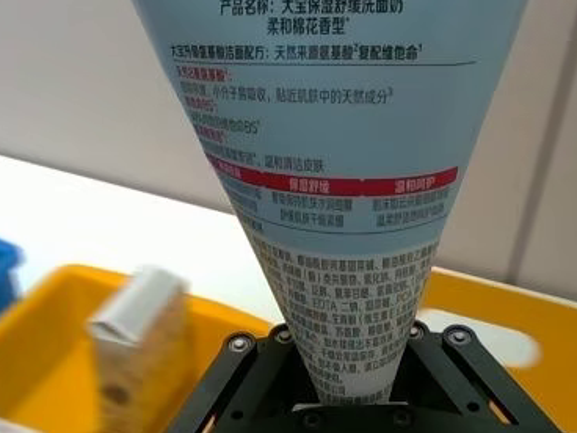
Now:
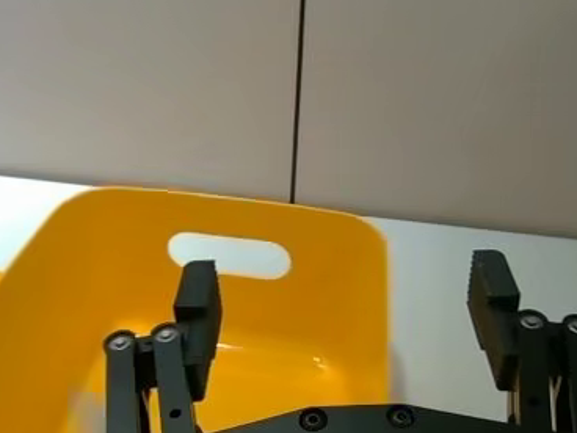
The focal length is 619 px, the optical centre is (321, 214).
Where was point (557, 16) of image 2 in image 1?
out of view
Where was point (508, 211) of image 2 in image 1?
out of view
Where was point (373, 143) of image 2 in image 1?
out of view
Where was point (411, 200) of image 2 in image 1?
out of view
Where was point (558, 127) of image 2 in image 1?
out of view
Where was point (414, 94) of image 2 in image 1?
out of view
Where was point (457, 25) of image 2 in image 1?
out of view
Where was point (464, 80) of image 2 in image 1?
out of view
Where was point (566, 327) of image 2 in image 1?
on the gripper
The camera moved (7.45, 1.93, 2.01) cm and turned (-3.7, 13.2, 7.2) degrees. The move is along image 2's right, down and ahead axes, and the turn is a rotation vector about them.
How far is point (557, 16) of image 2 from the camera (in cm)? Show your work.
In image 1: out of view, so can't triangulate
Depth by eye ≈ 44.6 cm
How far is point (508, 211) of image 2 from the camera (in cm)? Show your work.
In image 1: out of view, so can't triangulate
Depth by eye ≈ 55.6 cm
